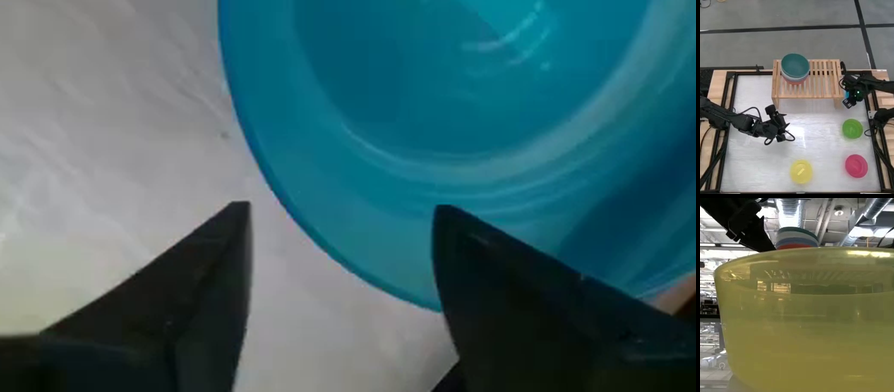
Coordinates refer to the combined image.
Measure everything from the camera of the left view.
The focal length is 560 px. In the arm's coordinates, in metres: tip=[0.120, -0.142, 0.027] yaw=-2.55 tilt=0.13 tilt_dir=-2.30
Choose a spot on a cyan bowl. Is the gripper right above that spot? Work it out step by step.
Cyan bowl: pixel (492, 45)
Where the gripper would land: (316, 161)
Offset right in the image ≈ 0.048 m
Offset up in the image ≈ 0.027 m
Image right, in the arm's axes = (cos(yaw), sin(yaw)) = (cos(-2.55), sin(-2.55)) = (-0.830, -0.558)
Image up, in the arm's axes = (-sin(yaw), cos(yaw)) = (0.558, -0.830)
Move = offset right * image right + offset up * image up = 0.048 * (-0.830, -0.558) + 0.027 * (0.558, -0.830) = (-0.025, -0.049) m
Target = tip + move = (0.120, -0.142) + (-0.025, -0.049) = (0.095, -0.191) m
Length of the move = sqrt((-0.025)^2 + (-0.049)^2) = 0.055 m
Lined up (within 0.02 m)? 0.055 >= 0.02, so no
